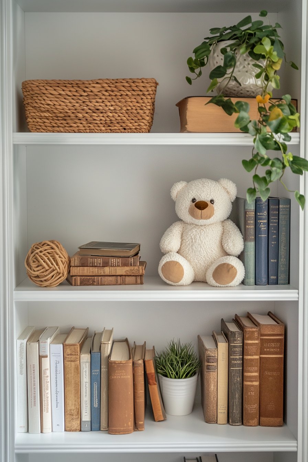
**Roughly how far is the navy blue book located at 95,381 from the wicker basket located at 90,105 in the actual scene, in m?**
0.593 m

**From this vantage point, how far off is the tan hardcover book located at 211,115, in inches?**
55.5 in

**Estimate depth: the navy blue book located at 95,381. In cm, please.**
147.4 cm

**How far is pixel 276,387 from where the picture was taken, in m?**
1.479 m

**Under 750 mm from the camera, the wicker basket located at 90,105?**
no

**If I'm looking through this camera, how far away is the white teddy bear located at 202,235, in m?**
1.511 m

